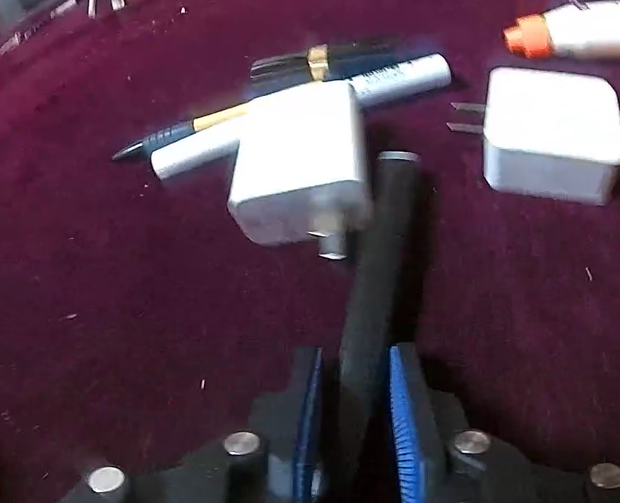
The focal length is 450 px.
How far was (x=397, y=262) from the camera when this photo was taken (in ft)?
0.454

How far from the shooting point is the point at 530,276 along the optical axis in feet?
0.426

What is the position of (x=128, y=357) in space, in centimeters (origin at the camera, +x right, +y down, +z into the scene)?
(-6.9, 4.0, 15.7)

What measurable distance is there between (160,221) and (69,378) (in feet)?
0.260

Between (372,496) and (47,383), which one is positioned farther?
(47,383)

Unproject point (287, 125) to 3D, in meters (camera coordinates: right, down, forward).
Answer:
(-0.009, -0.047, 0.163)

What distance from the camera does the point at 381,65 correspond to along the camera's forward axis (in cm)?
19.1

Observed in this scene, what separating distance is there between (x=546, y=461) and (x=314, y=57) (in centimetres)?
19.0

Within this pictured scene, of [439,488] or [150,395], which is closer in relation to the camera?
[439,488]

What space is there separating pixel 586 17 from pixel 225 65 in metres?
0.203

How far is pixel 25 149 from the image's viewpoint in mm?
287

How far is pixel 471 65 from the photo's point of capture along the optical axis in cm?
19.4

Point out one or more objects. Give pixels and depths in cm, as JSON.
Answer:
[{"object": "white marker", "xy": [399, 78], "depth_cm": 18.1}, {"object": "orange-capped bottle", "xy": [588, 30], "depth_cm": 15.9}, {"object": "black-gold tube", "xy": [333, 56], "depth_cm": 19.7}, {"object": "long black rod", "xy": [384, 230], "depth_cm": 14.3}, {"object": "yellow-black pen", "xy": [180, 132], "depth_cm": 21.1}]

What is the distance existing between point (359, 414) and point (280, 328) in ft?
0.146

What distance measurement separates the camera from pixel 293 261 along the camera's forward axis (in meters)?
0.159

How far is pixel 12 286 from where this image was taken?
0.665 ft

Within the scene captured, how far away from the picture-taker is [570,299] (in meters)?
0.121
